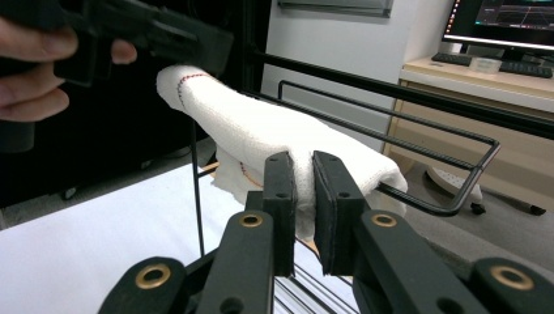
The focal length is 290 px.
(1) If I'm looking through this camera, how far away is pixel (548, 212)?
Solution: 1.56 metres
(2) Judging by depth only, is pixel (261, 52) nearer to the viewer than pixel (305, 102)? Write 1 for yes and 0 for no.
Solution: 1
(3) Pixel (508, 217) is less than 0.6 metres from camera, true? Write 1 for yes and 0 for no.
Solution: 0
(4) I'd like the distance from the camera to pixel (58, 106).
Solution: 0.17 metres
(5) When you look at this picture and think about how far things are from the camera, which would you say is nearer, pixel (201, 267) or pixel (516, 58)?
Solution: Pixel (201, 267)
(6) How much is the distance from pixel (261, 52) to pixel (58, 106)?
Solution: 1.33 metres
